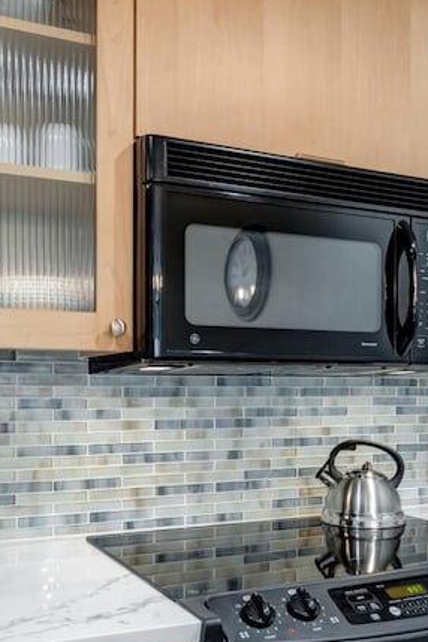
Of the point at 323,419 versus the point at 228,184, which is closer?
the point at 228,184

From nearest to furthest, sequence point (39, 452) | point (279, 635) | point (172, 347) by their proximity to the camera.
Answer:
point (279, 635) < point (172, 347) < point (39, 452)

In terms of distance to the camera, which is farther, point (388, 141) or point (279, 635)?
point (388, 141)

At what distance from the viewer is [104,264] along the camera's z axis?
155cm

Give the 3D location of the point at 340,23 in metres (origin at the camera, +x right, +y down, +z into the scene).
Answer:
(0.28, -0.65, 1.82)

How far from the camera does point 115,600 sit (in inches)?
50.4

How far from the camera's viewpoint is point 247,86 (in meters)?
1.71

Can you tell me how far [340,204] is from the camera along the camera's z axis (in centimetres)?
170

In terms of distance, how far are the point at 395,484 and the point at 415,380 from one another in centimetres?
43

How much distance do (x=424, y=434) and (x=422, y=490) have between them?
0.16m

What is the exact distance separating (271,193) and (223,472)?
2.42 feet

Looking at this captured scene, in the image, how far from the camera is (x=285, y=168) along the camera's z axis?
1.66m

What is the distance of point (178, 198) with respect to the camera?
1.54m

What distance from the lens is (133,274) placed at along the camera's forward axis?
157cm

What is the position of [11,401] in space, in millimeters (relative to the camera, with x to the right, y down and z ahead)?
(-454, 185, 1760)

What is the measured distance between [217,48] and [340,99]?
306mm

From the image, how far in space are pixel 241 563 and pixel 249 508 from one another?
1.51ft

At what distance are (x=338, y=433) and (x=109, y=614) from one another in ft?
3.58

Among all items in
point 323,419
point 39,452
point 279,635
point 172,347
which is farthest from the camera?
point 323,419

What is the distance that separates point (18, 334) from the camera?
58.0 inches

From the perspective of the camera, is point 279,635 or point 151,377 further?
point 151,377

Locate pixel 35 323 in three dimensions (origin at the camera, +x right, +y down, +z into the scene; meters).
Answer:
(-0.33, 0.01, 1.49)

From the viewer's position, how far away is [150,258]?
1511mm
